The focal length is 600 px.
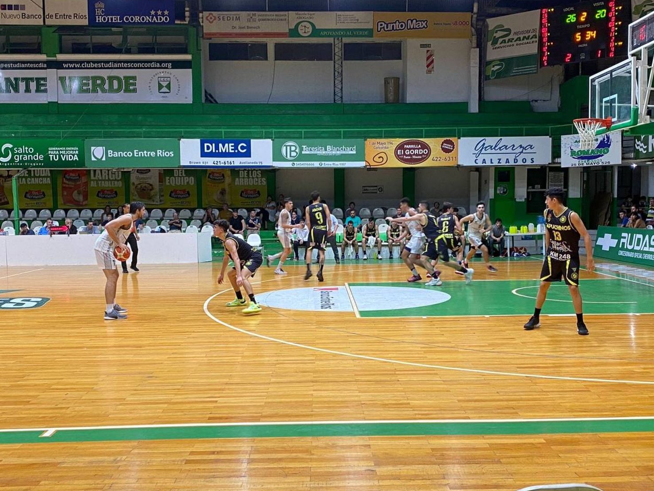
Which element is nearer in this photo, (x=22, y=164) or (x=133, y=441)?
(x=133, y=441)

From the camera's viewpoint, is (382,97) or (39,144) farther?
(382,97)

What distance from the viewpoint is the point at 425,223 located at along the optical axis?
39.1 feet

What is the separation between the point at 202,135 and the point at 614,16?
1489 centimetres

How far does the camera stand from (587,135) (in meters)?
12.8

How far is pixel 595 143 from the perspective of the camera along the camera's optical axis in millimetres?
17706

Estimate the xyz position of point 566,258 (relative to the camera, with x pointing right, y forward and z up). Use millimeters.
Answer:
(2968, 7384, -162)

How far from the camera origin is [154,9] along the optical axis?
23.6m

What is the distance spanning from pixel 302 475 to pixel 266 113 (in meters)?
22.4

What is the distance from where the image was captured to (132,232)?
49.5ft

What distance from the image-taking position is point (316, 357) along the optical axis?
6.52 m

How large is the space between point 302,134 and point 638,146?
1142cm

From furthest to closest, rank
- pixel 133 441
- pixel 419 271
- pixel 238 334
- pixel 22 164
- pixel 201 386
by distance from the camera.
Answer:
pixel 22 164, pixel 419 271, pixel 238 334, pixel 201 386, pixel 133 441

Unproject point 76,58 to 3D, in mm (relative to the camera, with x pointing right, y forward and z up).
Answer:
(-10390, 24627, 7726)

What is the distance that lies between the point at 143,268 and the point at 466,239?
9925mm

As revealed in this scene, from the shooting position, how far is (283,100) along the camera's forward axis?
85.5 ft

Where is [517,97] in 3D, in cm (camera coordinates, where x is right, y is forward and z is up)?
(817, 2562, 636)

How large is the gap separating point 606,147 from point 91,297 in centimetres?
1681

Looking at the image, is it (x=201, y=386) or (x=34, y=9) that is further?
(x=34, y=9)

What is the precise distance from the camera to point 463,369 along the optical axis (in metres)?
5.97

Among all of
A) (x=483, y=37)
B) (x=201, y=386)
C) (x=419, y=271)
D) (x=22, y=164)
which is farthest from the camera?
(x=483, y=37)

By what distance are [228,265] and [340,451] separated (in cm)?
1312

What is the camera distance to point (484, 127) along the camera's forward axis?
22.6 m
